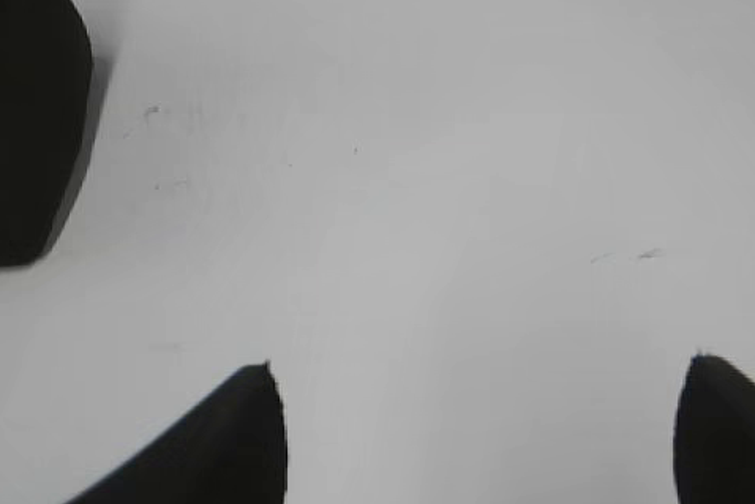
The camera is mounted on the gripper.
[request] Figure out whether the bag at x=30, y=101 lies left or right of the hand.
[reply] Left
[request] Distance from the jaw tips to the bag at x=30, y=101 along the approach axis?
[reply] 266 mm
